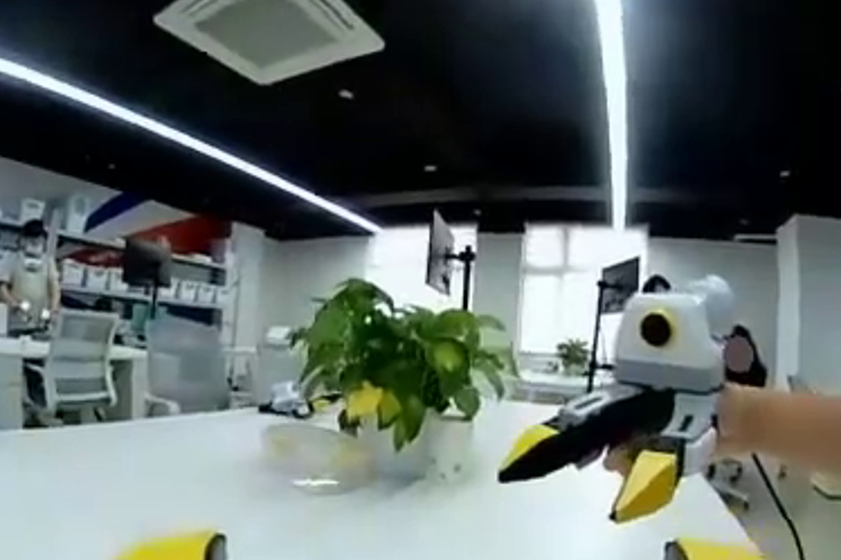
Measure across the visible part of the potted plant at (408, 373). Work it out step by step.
Actual span ≈ 32.4 cm
Opposite edges: (294, 341), (480, 394)
Apparent span = √((480 - 294)² + (394 - 341)²) = 193 px
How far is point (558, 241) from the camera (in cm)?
585.6
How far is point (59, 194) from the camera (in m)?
3.914
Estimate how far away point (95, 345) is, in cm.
218.1
